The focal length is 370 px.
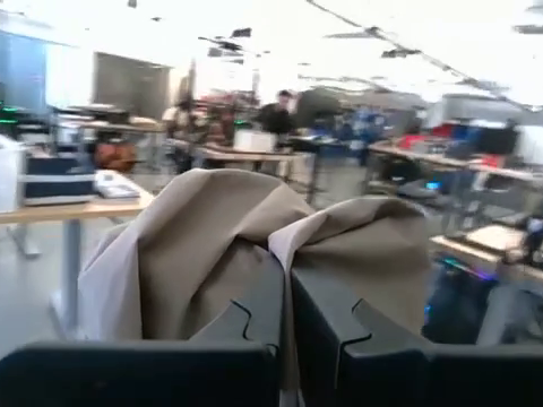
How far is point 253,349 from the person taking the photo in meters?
0.036

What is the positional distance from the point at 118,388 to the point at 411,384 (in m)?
0.030

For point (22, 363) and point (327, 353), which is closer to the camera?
point (22, 363)

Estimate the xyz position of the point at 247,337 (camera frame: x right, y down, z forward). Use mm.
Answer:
(-4, 22, 60)

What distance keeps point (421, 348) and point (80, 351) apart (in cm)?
3.4

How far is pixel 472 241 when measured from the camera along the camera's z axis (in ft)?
6.191

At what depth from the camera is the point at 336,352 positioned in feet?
0.201

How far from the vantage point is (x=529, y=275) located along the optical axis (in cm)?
163.9

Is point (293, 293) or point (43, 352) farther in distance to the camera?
point (293, 293)

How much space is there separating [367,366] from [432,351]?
1.6 cm

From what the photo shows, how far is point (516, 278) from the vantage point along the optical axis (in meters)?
1.679

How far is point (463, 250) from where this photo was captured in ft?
5.965

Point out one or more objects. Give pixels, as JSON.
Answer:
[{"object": "taupe-brown garment", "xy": [270, 244]}]

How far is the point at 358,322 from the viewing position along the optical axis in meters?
0.066

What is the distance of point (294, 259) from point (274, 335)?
40 mm

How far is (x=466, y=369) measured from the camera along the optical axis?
0.118 feet

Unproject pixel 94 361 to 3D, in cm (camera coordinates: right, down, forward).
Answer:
(-1.7, 1.5, 3.4)
